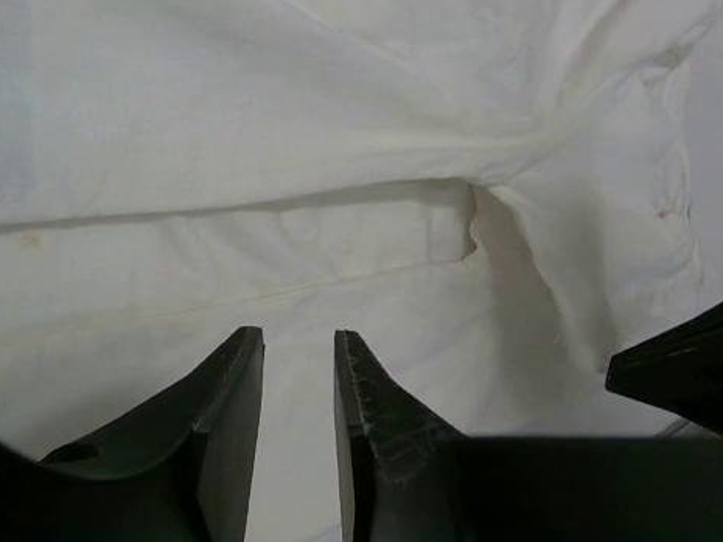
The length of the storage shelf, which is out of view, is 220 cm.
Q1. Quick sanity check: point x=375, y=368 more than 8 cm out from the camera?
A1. Yes

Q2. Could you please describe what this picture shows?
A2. It shows a close view of rumpled white fabric with folds and a seam, with black gripper fingers at the bottom and another dark pointed object at the right edge.

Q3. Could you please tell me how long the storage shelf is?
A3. The storage shelf is 220 cm long.

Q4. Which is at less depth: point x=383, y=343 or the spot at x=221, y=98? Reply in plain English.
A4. Comparing how far point x=383, y=343 and the spot at x=221, y=98 are from the camera, the nearer is the spot at x=221, y=98.

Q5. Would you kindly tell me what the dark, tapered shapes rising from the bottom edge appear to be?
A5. They appear to be the black fingers of a gripper.

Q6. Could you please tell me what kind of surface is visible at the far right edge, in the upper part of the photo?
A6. It is a plain, smooth, light grey surface.

